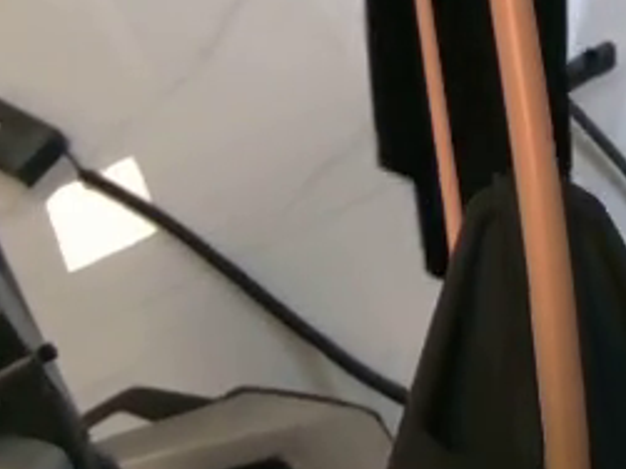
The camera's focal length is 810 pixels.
Query: Tell me which of the spot at (357, 113) and the spot at (280, 397) is more distant from the lens.
a. the spot at (357, 113)
b. the spot at (280, 397)
Result: a.
Query: Tell me which of the spot at (133, 108) and the spot at (175, 375) is more distant from the lens.
a. the spot at (133, 108)
b. the spot at (175, 375)
Result: a.
Query: Where along the depth axis is the spot at (310, 188), counting from the camera?
a. 1.2 m
b. 1.9 m
Result: a.
Query: How long would a straight line from the spot at (243, 183) to the spot at (175, 375) be?
a. 0.5 m
b. 0.3 m
Result: b.
Query: Depth estimate for the spot at (298, 198), please.
a. 0.4 m
b. 0.7 m
c. 1.2 m
Result: c.
